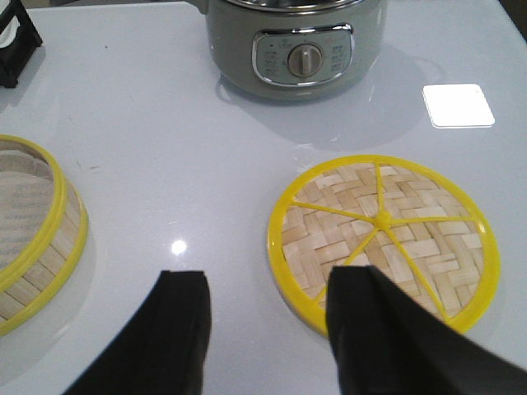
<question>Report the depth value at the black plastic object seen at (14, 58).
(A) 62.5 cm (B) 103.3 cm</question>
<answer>A</answer>
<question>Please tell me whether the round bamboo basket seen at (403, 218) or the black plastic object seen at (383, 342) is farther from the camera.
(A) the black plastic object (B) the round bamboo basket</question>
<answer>B</answer>
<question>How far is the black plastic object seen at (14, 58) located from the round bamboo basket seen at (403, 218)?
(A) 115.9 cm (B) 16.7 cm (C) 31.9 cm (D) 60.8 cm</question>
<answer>D</answer>
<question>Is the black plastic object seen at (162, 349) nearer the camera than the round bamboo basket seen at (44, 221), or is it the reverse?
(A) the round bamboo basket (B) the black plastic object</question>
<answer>B</answer>
